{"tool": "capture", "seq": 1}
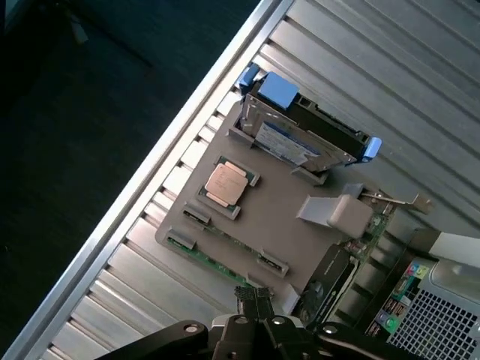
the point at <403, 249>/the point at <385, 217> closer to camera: point at <385, 217>
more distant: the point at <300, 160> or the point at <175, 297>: point at <175, 297>
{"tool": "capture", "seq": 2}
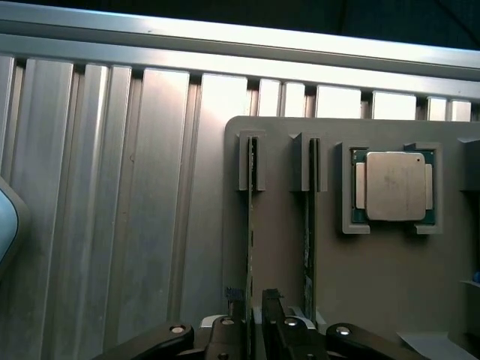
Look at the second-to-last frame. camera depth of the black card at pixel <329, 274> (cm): 31.6
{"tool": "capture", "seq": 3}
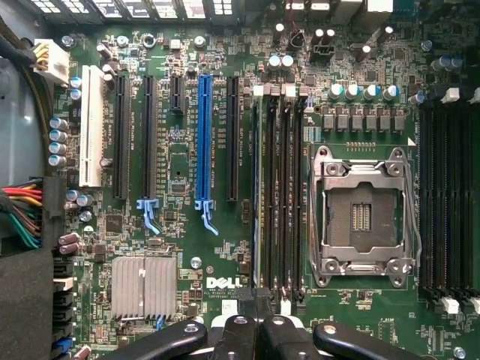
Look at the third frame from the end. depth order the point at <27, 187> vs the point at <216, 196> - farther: point at <27, 187>
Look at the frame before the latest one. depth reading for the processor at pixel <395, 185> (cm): 18.1
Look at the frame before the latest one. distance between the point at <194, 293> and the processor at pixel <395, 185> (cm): 14.5
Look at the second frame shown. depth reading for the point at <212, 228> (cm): 19.7
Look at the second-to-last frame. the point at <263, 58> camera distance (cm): 20.7
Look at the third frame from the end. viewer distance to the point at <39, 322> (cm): 36.6
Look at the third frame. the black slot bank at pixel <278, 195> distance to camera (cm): 21.8
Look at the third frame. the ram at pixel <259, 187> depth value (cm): 19.9
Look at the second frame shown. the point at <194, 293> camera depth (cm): 19.5
